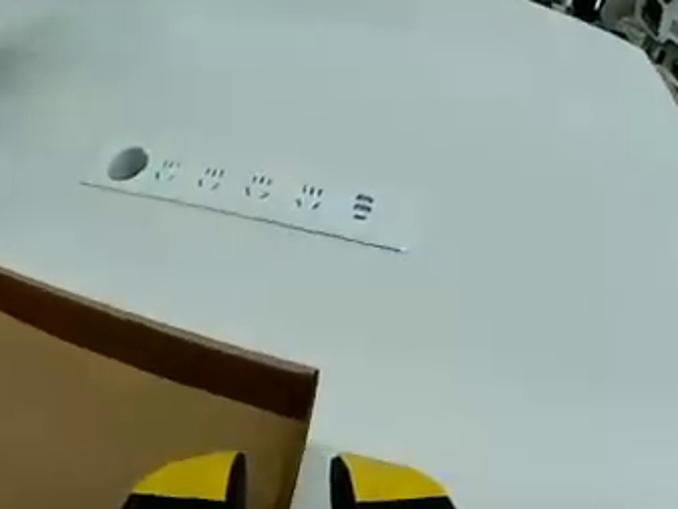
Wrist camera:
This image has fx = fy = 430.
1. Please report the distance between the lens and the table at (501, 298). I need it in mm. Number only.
297
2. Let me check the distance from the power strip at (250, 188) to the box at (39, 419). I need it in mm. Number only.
235
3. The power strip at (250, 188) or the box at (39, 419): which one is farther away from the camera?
power strip
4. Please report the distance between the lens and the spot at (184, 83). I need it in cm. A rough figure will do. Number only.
41
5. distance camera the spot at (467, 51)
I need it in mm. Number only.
487
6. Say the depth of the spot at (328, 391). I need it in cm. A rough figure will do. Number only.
25
